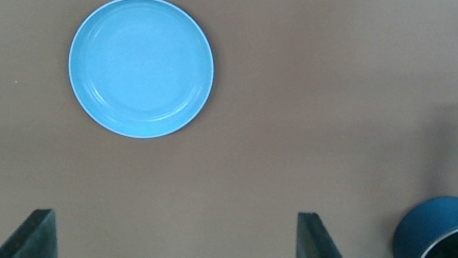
**Question:** What left/right and up/down correction puts the blue plate near 141,67 dead ahead of the jaws, in inches? Number only. Count right and down as positive.
**Answer:** [-3.1, -0.7]

**Question:** Along the approach direction, how far is the blue plate near 141,67 past the fingertips, in inches? Number only.
**Answer:** 16.9

